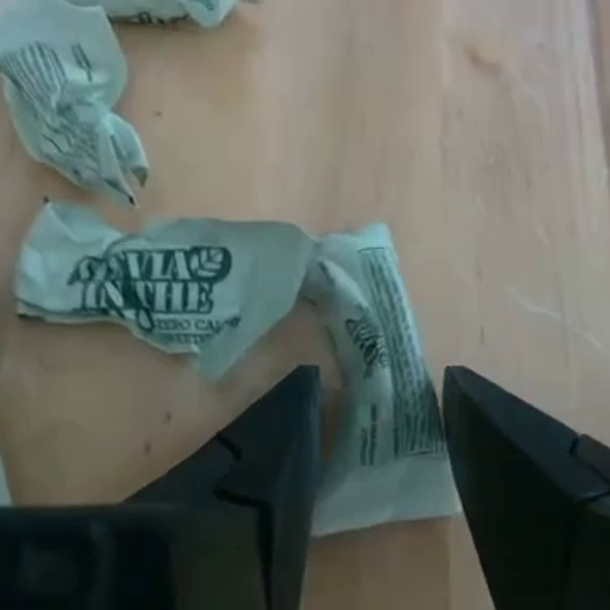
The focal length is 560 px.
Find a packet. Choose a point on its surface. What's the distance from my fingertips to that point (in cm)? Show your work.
Where the fingertips would meet: pixel (394, 397), depth ≈ 10.9 cm
Packet: pixel (44, 41), depth ≈ 10.9 cm
Forward = object depth - fingertip depth = 10.9 - 10.9 = 0.0 cm
Right of the fingertips ≈ -6.9 cm
Down from the fingertips ≈ -7.0 cm
Total distance = sqrt(forward^2 + right^2 + down^2) = sqrt(0.0^2 + (-6.9)^2 + (-7.0)^2) = 9.8 cm
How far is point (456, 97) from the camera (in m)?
0.13
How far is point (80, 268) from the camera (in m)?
0.10
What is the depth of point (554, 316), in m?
0.12
